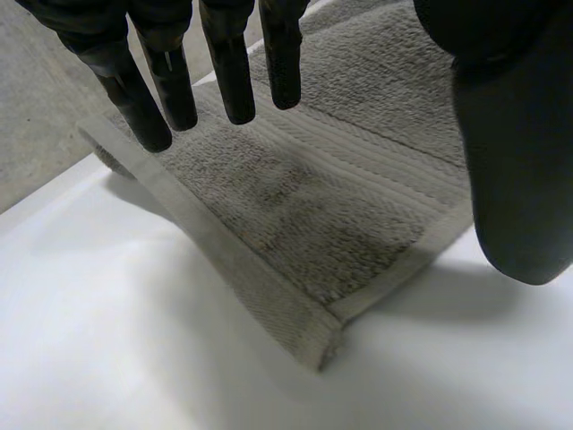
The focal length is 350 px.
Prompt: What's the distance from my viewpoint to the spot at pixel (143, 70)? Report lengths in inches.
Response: 25 inches

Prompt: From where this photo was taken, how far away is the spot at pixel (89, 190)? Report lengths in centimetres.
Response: 40 centimetres

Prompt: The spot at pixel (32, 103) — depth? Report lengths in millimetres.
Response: 529 millimetres

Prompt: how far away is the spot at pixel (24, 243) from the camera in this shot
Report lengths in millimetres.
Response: 358 millimetres

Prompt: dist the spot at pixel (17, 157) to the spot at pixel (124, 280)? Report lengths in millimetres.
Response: 442 millimetres

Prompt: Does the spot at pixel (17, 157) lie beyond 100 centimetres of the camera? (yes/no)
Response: No

